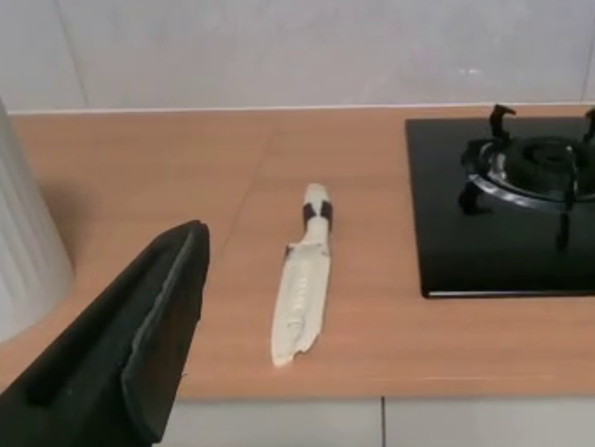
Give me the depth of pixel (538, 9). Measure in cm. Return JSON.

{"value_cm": 81.7}

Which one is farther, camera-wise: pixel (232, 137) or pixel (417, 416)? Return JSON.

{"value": "pixel (232, 137)"}

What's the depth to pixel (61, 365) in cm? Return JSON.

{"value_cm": 9.1}

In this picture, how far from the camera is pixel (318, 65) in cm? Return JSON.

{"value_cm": 90.5}

